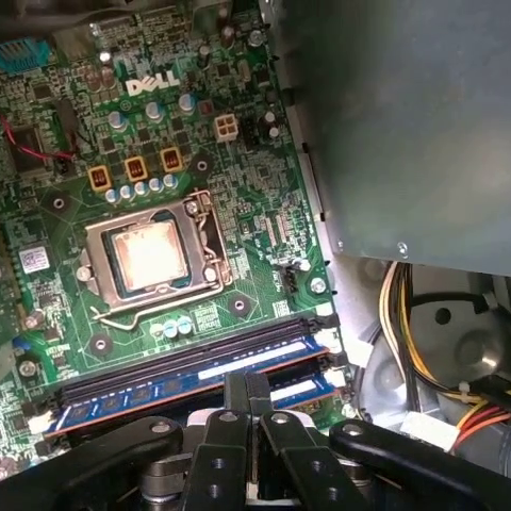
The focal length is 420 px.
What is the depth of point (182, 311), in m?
0.220
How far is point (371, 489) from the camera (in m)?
0.099
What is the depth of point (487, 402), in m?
0.205
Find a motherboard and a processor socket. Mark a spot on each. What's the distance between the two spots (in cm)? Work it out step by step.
Motherboard: pixel (111, 231), depth ≈ 21.1 cm
Processor socket: pixel (153, 260), depth ≈ 21.2 cm
Gap in the image plane ≈ 2.6 cm
Depth gap = 21.2 - 21.1 = 0.1 cm
Straight-line distance = √(gap in the image plane² + depth gap²) = √(2.6² + 0.1²) = 2.6 cm
